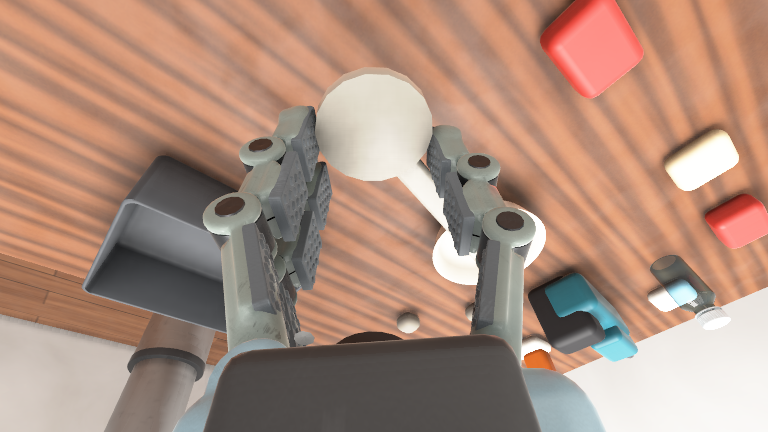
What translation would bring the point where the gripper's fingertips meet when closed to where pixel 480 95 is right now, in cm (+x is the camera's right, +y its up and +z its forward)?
(7.8, 7.0, 12.4)

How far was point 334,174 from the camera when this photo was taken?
1.004 feet

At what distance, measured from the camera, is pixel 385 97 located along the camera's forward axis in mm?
124

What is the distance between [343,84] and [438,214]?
7.8 centimetres

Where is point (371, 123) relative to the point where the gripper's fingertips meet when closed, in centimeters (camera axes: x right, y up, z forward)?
(-0.1, 1.1, -1.6)

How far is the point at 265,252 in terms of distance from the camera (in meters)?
0.088

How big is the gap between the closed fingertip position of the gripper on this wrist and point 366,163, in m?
0.005

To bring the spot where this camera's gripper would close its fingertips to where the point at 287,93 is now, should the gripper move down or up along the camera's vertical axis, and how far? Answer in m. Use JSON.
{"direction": "up", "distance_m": 0.067}

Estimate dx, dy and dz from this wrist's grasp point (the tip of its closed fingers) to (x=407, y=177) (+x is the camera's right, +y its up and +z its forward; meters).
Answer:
(0.014, -0.006, 0.009)

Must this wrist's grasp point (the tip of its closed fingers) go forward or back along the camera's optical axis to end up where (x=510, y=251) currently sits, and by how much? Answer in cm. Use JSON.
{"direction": "back", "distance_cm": 5.0}

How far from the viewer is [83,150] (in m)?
0.273

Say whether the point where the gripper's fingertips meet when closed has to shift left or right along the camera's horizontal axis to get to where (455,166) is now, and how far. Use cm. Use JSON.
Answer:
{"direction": "right", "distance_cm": 3.0}

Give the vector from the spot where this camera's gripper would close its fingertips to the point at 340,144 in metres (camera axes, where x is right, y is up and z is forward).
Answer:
(-0.014, 0.004, -0.009)

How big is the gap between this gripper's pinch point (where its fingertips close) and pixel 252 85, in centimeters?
15.6

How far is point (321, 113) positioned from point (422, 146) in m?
0.042

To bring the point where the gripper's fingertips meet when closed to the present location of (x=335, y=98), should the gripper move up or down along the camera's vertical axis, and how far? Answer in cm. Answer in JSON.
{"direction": "up", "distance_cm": 1.9}

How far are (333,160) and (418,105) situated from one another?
40 mm

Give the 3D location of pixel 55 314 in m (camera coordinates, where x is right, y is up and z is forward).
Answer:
(-1.638, -0.491, 1.724)

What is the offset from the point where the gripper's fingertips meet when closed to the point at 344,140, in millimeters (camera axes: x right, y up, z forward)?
(-12, 6, -11)

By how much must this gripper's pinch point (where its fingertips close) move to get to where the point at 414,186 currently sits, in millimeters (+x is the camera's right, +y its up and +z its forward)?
(17, -10, 13)
